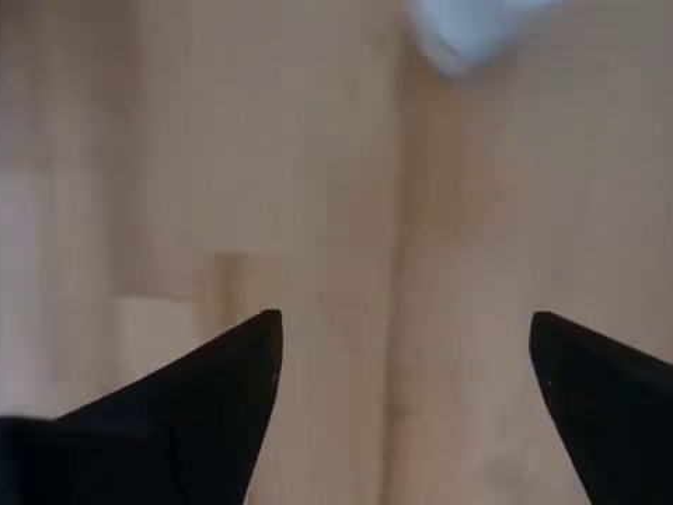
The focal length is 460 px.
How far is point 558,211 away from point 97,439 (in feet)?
0.610

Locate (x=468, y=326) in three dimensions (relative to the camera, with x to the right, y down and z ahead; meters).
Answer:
(0.061, 0.034, 0.204)

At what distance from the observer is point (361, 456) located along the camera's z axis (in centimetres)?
23.0

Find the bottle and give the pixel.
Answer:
[476,28]

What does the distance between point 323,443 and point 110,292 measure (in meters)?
0.129

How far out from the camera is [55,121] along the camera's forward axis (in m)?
0.214

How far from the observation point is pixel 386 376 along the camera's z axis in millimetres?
217

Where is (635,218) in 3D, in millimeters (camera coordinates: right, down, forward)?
(127, -15, 181)

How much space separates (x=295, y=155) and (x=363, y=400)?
0.397 feet

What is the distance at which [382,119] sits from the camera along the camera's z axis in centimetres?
19.0

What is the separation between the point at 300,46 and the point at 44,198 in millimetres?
140

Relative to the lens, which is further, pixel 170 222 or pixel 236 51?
pixel 170 222

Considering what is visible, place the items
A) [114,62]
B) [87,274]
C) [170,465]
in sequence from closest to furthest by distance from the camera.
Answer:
[170,465] → [114,62] → [87,274]

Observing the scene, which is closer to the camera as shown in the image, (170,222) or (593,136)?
(593,136)

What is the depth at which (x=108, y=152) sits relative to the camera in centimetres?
21.3

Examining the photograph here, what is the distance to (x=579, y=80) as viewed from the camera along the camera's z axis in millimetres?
173

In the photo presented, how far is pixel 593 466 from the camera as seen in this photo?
0.262 ft

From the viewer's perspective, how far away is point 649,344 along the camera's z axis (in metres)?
0.192
